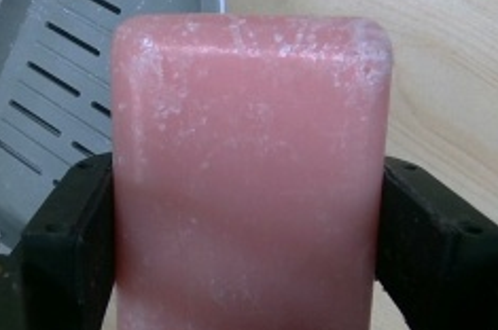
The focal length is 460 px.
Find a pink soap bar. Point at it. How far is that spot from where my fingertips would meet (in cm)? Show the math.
Where the fingertips would meet: pixel (239, 185), depth ≈ 11.2 cm
Pink soap bar: pixel (251, 94), depth ≈ 7.8 cm
Ahead = object depth − fingertip depth = 7.8 − 11.2 = -3.4 cm
Right of the fingertips ≈ -0.1 cm
Down from the fingertips ≈ -1.7 cm
Straight-line distance = √(ahead² + right² + down²) = √((-3.4)² + (-0.1)² + (-1.7)²) = 3.8 cm
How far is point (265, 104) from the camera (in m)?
0.08
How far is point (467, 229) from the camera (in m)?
0.07
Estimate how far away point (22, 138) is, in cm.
17.2
